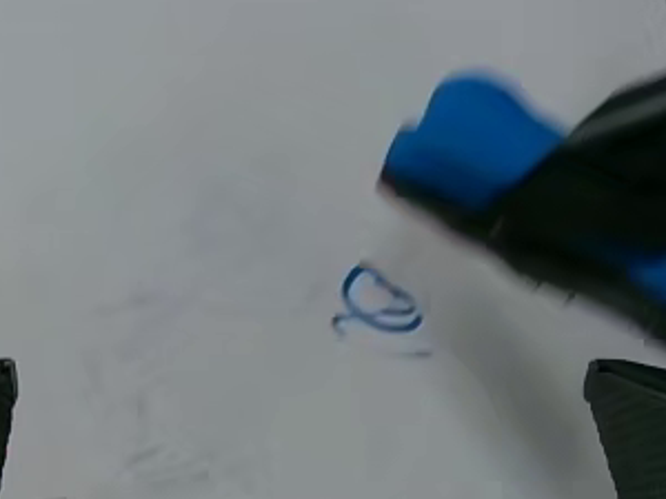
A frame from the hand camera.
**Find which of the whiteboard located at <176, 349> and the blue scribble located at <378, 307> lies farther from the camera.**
the blue scribble

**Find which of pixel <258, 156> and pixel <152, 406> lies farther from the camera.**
pixel <258, 156>

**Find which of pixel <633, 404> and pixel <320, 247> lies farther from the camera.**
pixel <320, 247>

